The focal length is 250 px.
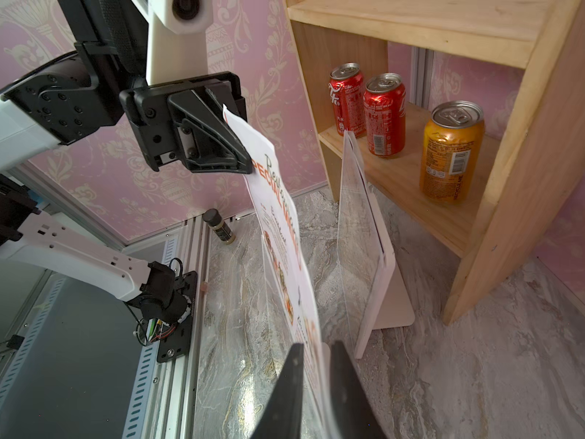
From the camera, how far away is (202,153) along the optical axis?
228mm

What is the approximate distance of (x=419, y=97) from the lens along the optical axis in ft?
2.177

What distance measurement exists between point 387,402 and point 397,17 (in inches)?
19.46

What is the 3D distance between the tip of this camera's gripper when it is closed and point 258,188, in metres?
0.131

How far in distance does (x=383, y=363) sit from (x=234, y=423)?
0.926ft

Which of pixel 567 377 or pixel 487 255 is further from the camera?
pixel 567 377

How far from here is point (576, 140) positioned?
0.691 feet

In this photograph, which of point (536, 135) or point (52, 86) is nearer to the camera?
point (536, 135)

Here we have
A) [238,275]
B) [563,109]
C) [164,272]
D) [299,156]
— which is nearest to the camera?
[563,109]

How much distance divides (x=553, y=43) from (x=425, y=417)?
1.492 ft

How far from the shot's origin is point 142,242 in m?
0.858

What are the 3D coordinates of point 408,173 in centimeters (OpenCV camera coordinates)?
(19.4, -7.1, 39.1)

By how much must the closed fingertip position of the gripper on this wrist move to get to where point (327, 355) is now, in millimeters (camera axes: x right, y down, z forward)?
(6, 5, 10)

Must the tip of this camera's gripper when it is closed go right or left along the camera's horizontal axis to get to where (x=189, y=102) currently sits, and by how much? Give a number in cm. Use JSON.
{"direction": "left", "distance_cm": 8.9}

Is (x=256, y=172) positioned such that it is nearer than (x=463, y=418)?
Yes

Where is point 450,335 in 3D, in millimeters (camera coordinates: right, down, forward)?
(284, 194, 420)

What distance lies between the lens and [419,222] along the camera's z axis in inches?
13.38

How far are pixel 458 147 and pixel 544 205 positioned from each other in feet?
0.478

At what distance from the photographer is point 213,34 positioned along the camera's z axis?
0.535 metres

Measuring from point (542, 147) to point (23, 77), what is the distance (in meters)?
0.465

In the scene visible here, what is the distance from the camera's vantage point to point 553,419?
0.320m

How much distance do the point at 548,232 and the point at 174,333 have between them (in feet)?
2.609

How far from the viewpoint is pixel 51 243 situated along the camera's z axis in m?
0.412

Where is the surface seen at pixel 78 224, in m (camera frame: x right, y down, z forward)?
(-0.618, 0.012, 0.774)

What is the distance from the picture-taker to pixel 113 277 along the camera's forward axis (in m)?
0.474

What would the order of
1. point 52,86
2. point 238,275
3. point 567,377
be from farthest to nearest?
point 238,275
point 567,377
point 52,86

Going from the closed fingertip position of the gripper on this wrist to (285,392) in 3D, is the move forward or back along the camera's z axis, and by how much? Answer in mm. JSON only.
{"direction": "back", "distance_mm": 25}
